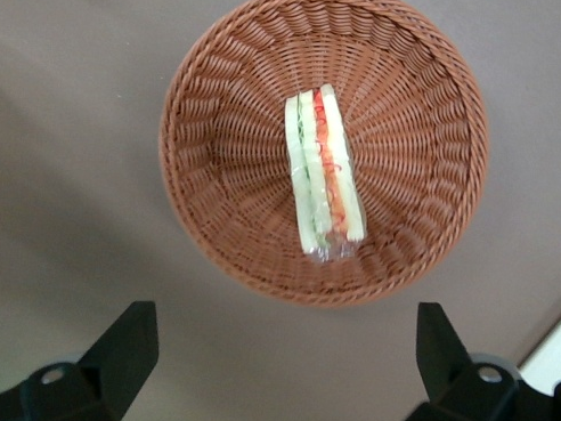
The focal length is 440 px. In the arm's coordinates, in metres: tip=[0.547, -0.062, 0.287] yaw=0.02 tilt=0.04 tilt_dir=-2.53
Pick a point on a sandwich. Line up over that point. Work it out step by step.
Sandwich: at (323, 178)
Spot straight below the gripper: (315, 187)
Offset right in the picture ≈ 0.006 m
Offset up in the picture ≈ 0.007 m
Picture right, in the arm's axes = (cos(yaw), sin(yaw)) = (cos(0.02), sin(0.02)) = (1.000, 0.020)
Picture up, in the arm's axes = (-sin(yaw), cos(yaw)) = (-0.020, 1.000)
Move = offset right · picture right + offset up · picture up = 0.006 · (1.000, 0.020) + 0.007 · (-0.020, 1.000) = (0.006, 0.007) m
New position = tip + move = (0.547, -0.062) + (0.006, 0.007) = (0.553, -0.055) m
Length of the move = √(0.006² + 0.007²) = 0.009 m
Already lined up (within 0.02 m)? 0.009 < 0.02, so yes
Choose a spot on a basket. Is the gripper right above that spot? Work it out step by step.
Basket: at (229, 92)
Spot straight below the gripper: (315, 187)
Offset right in the picture ≈ -0.087 m
Offset up in the picture ≈ 0.074 m
Picture right, in the arm's axes = (cos(yaw), sin(yaw)) = (cos(0.02), sin(0.02)) = (1.000, 0.020)
Picture up, in the arm's axes = (-sin(yaw), cos(yaw)) = (-0.020, 1.000)
Move = offset right · picture right + offset up · picture up = -0.087 · (1.000, 0.020) + 0.074 · (-0.020, 1.000) = (-0.088, 0.072) m
New position = tip + move = (0.547, -0.062) + (-0.088, 0.072) = (0.459, 0.010) m
Length of the move = √((-0.088)² + 0.072²) = 0.114 m
Lined up (within 0.02 m)? 0.114 ≥ 0.02, so no
